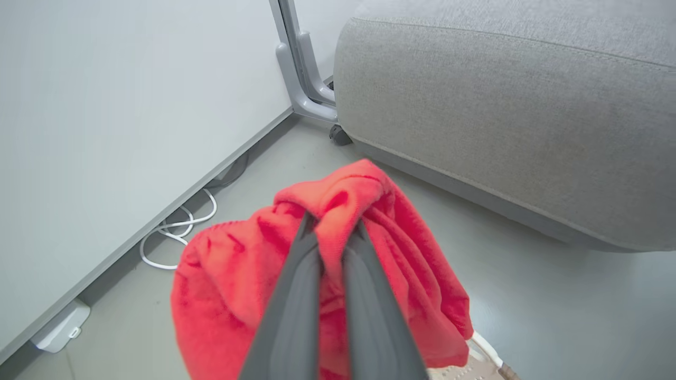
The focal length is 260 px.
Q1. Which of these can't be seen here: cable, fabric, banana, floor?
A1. Banana

Q2. The small white box at pixel (58, 328) farther than pixel (182, 276) by? I need it in cm.
A2. 36.2

Q3. Measure how much further back pixel (559, 256) is relative to pixel (443, 35). I need it in cm.
A3. 10.3

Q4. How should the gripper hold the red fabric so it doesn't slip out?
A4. Pinch a thick fold firmly

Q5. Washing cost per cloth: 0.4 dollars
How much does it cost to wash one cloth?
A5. 0.4 dollars

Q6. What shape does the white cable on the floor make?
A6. It lies in loose, rounded loops.

